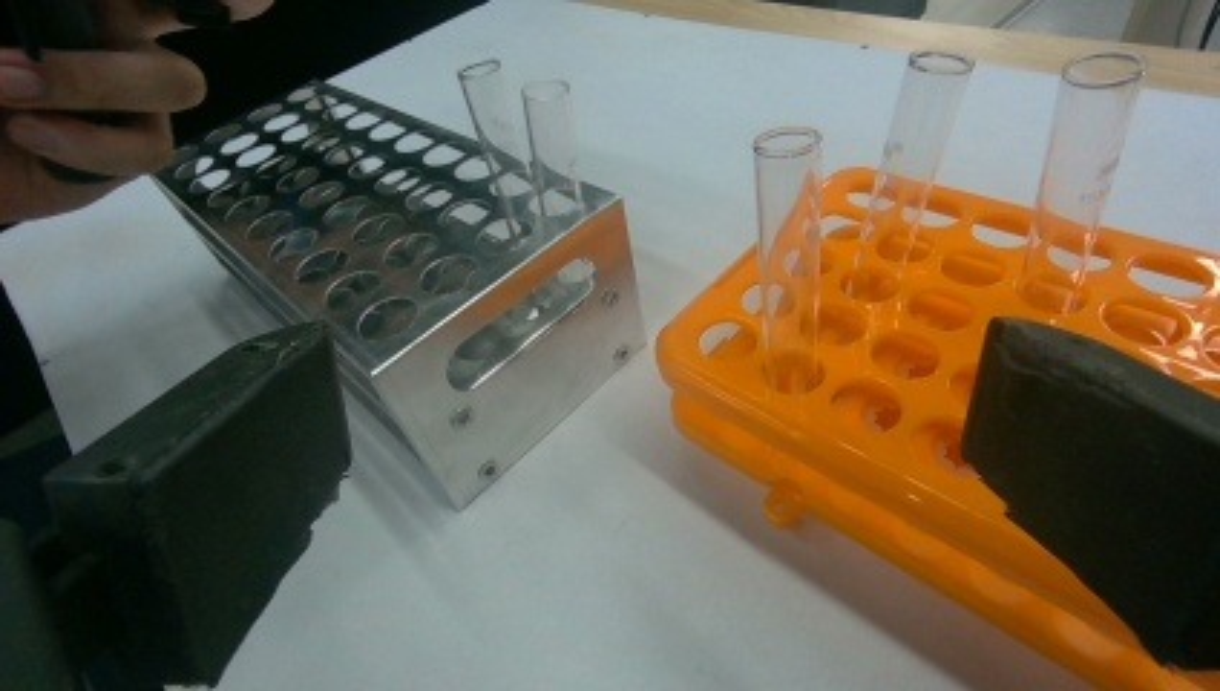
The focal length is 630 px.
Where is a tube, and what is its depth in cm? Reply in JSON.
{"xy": [1103, 76], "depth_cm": 13.6}
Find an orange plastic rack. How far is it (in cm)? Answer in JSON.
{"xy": [850, 444], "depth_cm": 15.9}
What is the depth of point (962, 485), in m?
0.15
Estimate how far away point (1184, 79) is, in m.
0.36
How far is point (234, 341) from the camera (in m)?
0.32
